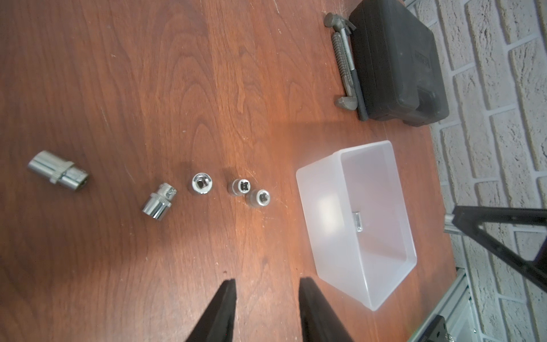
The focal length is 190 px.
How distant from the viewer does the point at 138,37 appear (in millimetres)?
166

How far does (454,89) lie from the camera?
0.51 meters

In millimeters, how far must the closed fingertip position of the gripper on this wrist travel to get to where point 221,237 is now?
98

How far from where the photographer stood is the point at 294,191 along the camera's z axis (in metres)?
0.24

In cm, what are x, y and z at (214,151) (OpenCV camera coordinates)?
(-5.4, -2.2, 18.9)

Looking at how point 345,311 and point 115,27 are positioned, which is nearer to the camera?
point 115,27

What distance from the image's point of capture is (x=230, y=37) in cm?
21.6

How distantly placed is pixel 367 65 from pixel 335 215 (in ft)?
0.88

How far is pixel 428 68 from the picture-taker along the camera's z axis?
36.6 centimetres

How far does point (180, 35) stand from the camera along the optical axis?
0.610 feet

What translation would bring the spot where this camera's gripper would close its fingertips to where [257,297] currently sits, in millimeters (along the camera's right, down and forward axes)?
(-12, 65, 98)

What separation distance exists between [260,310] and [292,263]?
0.06 metres

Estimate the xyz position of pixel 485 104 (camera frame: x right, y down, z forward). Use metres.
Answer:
(0.525, -0.162, 0.465)

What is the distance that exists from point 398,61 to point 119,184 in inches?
15.23

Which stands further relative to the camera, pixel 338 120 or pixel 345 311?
pixel 338 120

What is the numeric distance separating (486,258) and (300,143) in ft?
2.03

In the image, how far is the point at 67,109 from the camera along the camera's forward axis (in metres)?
0.14

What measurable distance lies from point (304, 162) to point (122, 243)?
0.658 feet

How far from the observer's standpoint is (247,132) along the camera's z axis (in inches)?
8.37

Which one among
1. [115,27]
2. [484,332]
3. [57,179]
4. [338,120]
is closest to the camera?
[57,179]

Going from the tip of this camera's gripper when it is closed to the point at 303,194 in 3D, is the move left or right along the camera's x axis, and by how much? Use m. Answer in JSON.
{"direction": "right", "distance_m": 0.041}

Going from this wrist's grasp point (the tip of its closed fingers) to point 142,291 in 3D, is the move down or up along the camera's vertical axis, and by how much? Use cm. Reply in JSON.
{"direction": "down", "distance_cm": 3.2}

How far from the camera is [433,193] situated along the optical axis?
1.597 feet

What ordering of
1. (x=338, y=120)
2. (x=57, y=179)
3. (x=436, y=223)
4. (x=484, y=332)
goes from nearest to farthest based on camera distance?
(x=57, y=179) < (x=338, y=120) < (x=436, y=223) < (x=484, y=332)

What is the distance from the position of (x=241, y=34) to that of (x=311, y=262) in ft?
0.88

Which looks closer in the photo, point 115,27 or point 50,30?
point 50,30

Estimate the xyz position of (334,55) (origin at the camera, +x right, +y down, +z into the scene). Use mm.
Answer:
(109, -190, 323)
